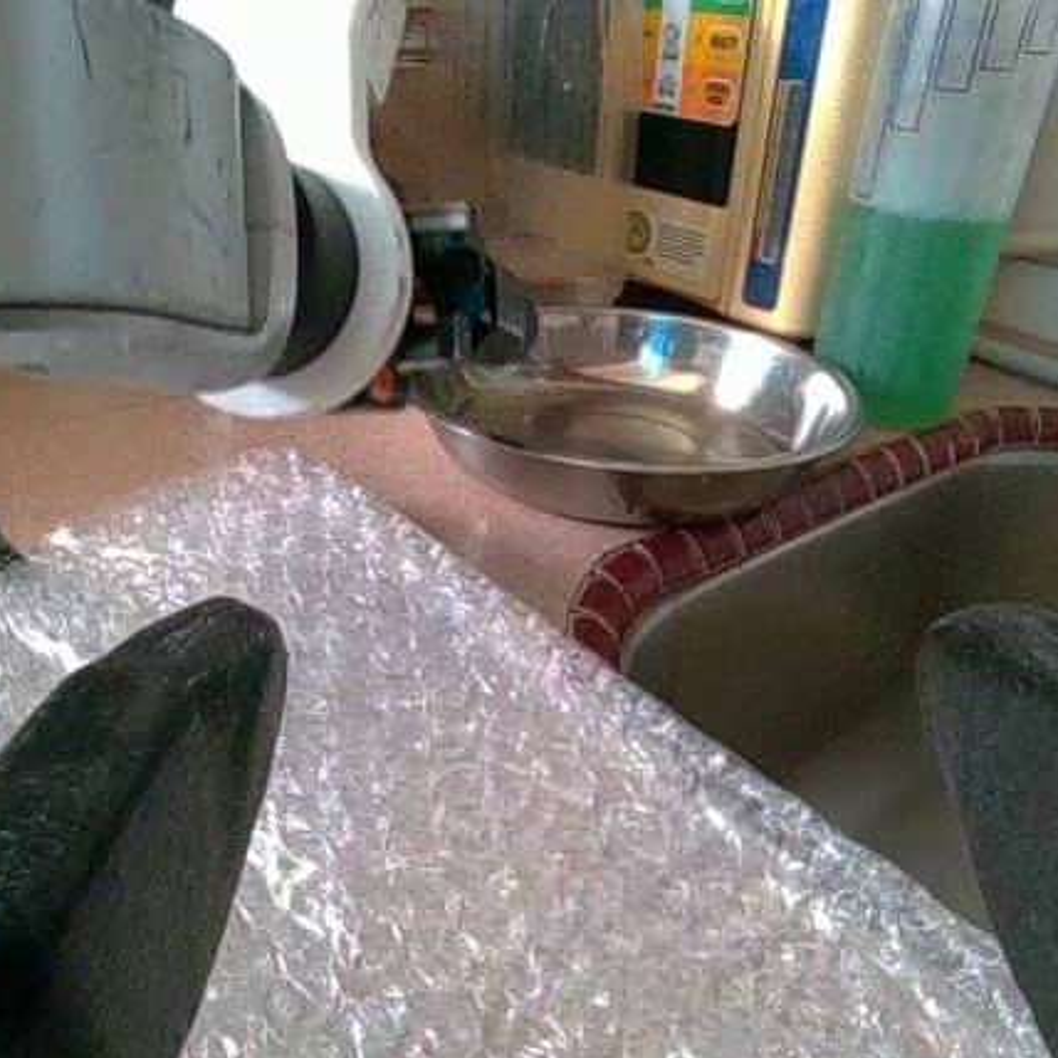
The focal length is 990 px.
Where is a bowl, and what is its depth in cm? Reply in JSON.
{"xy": [636, 418], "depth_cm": 38.5}
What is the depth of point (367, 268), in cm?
21.5
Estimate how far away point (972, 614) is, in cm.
9.3
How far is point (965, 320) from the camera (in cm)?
37.3
